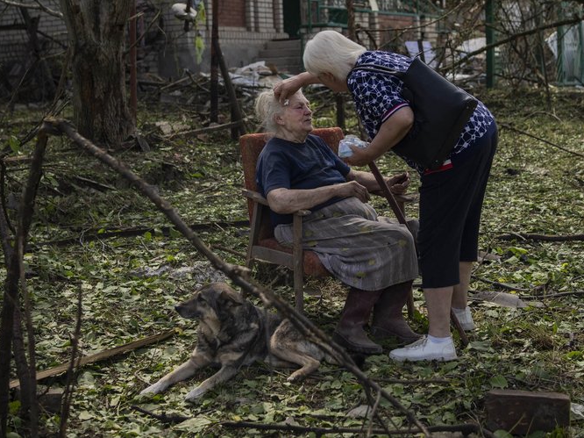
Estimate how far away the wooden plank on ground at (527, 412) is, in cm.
338.1
